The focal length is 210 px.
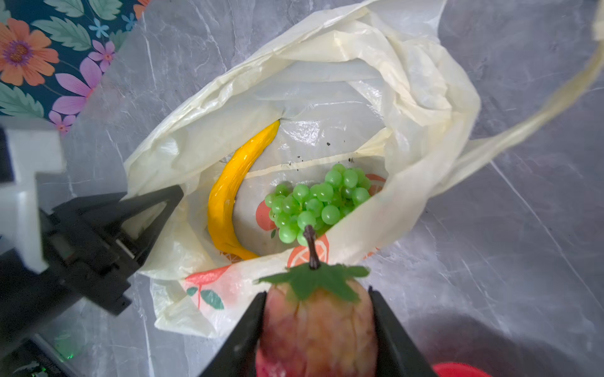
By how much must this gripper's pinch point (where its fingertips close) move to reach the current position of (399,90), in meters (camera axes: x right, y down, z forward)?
(0.068, -0.118, 0.068)

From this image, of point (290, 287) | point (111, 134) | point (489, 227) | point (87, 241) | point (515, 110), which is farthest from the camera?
point (111, 134)

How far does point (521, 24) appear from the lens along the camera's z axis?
0.30 m

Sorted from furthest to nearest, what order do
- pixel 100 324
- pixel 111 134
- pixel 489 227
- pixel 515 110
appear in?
1. pixel 111 134
2. pixel 100 324
3. pixel 515 110
4. pixel 489 227

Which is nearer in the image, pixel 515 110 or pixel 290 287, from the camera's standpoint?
pixel 290 287

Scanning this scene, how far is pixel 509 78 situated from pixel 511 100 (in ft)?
0.10

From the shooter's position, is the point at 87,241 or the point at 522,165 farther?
the point at 522,165

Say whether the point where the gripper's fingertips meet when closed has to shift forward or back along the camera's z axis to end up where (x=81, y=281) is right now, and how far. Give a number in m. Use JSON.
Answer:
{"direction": "forward", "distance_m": 0.055}

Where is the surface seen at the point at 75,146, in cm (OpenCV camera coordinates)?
(-44.8, -6.5, 40.1)

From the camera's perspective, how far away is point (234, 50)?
15.15 inches

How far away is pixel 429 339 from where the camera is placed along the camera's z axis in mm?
230

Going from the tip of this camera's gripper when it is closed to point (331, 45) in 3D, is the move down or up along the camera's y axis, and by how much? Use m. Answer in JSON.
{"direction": "up", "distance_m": 0.158}

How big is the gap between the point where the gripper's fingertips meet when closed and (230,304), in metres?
0.14

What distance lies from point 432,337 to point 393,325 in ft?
0.75

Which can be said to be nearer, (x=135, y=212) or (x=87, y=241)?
(x=87, y=241)

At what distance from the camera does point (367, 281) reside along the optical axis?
0.834 ft

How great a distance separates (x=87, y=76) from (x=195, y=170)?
486 mm

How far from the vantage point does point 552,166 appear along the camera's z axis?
0.814 ft

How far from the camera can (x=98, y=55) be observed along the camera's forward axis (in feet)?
1.56

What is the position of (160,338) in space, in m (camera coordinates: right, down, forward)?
(-0.202, 0.194, 0.284)

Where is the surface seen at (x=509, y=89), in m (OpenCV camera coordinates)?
(0.261, -0.117, 0.278)

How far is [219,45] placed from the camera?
1.298 feet

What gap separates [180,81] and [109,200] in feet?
0.94

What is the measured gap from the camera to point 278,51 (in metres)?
0.17

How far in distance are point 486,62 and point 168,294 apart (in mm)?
482

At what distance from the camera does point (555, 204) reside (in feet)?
0.78

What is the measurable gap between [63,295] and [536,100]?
517 millimetres
